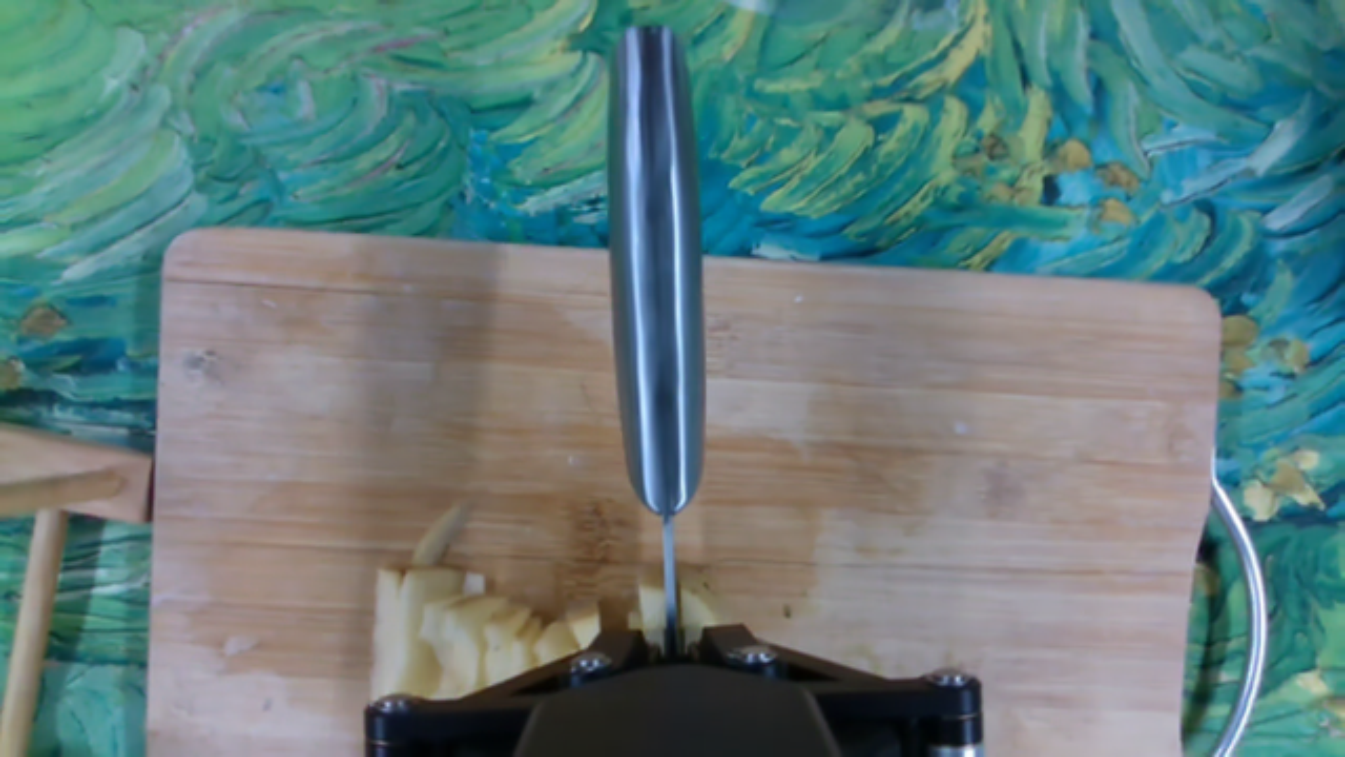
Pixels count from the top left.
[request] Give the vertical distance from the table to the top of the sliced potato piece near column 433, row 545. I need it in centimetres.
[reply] about 1.5 centimetres
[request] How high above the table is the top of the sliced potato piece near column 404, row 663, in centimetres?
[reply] about 2.7 centimetres
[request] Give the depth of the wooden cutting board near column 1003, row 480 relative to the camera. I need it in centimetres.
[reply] about 31.7 centimetres
